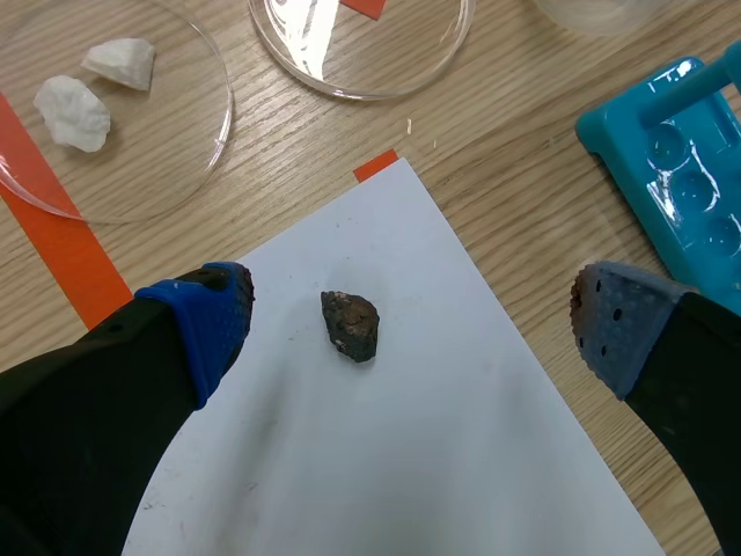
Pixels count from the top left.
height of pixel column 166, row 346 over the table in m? Pixel column 166, row 346 is 0.090 m above the table.
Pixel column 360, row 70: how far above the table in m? Pixel column 360, row 70 is 0.000 m above the table.
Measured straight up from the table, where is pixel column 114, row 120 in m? Relative to the table, the height of pixel column 114, row 120 is 0.000 m.
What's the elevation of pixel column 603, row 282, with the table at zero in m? Relative to the table, the height of pixel column 603, row 282 is 0.086 m.
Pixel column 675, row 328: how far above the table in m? Relative to the table, the height of pixel column 675, row 328 is 0.104 m.
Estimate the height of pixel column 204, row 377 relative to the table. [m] Measured up from the table, pixel column 204, row 377 is at 0.078 m.
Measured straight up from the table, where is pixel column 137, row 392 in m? Relative to the table, the height of pixel column 137, row 392 is 0.096 m.
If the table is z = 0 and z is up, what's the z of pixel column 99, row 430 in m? Relative to the table, the height of pixel column 99, row 430 is 0.103 m.
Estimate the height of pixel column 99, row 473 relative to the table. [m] Relative to the table, the height of pixel column 99, row 473 is 0.102 m.
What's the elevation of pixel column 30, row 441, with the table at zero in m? Pixel column 30, row 441 is 0.115 m above the table.
